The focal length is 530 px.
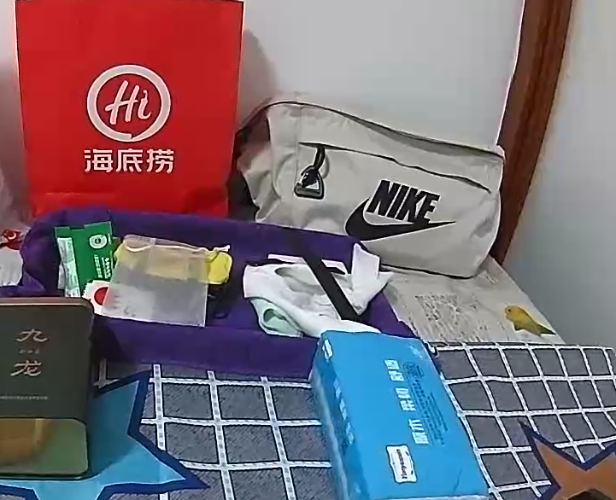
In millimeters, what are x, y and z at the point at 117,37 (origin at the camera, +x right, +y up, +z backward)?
(-172, 222, -473)

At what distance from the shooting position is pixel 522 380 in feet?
1.608

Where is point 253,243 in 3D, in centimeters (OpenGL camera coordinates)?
(-6.0, 0.7, -57.9)

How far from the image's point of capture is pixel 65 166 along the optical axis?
1.710 ft

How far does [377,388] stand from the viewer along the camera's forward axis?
0.349 metres

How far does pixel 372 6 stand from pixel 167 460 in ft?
2.081

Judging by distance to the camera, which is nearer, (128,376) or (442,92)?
(128,376)

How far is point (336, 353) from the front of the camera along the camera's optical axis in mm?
376

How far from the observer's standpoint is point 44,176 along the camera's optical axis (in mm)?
521

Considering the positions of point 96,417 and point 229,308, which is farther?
point 229,308

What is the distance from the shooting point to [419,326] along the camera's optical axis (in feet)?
1.801

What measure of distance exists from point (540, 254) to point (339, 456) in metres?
0.639

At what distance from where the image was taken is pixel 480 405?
44.5cm

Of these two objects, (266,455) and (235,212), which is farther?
(235,212)

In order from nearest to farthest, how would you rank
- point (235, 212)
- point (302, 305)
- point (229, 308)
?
point (302, 305)
point (229, 308)
point (235, 212)

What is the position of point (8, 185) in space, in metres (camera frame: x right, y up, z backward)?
(-0.343, 0.091, -0.548)

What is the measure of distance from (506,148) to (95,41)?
65.1cm

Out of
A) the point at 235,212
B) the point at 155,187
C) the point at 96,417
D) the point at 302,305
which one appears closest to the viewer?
the point at 96,417

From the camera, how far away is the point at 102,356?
0.381 m

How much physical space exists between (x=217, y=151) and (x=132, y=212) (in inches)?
4.52

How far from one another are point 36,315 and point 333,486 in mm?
241

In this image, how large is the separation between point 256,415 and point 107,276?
18.9cm

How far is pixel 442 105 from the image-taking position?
0.790 meters
